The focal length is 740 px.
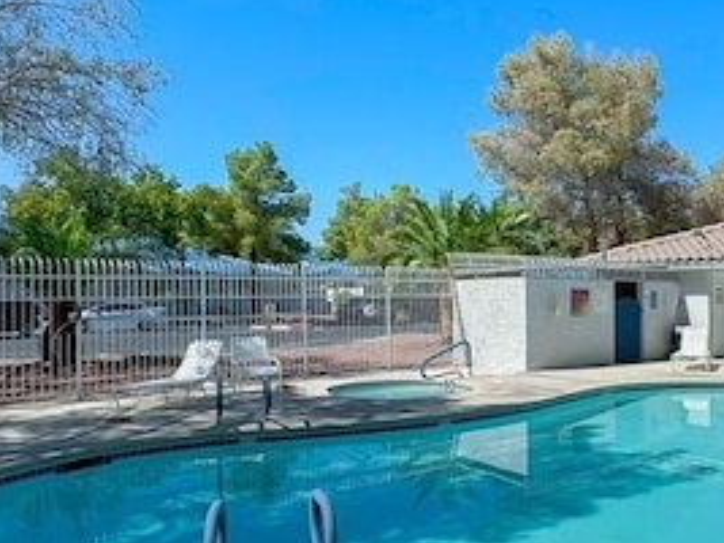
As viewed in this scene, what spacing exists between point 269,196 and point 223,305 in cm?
2936

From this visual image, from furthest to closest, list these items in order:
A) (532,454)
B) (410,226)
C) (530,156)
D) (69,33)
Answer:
(530,156), (410,226), (69,33), (532,454)

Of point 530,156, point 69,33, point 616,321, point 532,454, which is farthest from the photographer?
point 530,156

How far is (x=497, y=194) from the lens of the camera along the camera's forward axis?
103 feet

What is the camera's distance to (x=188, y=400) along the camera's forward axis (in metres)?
14.0

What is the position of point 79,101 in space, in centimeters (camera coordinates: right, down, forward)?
(-483, -303, 1476)

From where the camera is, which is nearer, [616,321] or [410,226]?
[616,321]

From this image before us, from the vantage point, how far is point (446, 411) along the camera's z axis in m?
12.2

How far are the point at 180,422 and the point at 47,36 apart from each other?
289 inches

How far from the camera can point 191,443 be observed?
10774 millimetres

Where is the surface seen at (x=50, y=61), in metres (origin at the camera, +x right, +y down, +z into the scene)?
(-5.17, -3.63, 14.38)

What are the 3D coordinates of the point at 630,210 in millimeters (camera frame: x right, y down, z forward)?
(11403, -2580, 29779)

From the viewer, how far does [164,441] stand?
10.8m

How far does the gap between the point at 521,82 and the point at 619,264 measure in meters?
13.2

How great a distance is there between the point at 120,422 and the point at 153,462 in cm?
165

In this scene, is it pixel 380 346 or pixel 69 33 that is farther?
pixel 380 346

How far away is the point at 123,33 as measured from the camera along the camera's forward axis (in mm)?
14650

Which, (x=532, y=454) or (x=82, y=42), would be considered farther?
(x=82, y=42)

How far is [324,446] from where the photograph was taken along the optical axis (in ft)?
36.9

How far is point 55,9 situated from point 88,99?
60.5 inches

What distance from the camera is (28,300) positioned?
14055 millimetres

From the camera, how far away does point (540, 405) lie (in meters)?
13.1

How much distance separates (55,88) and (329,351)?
8272 millimetres
